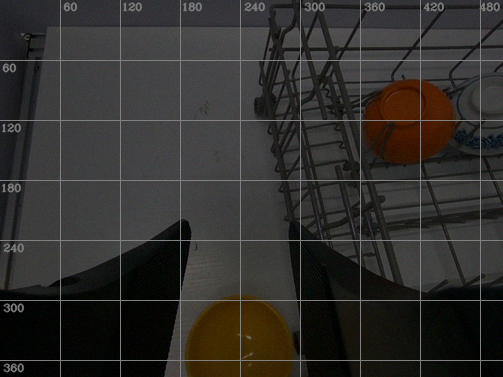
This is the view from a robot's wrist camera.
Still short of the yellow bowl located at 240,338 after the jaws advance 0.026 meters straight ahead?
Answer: No
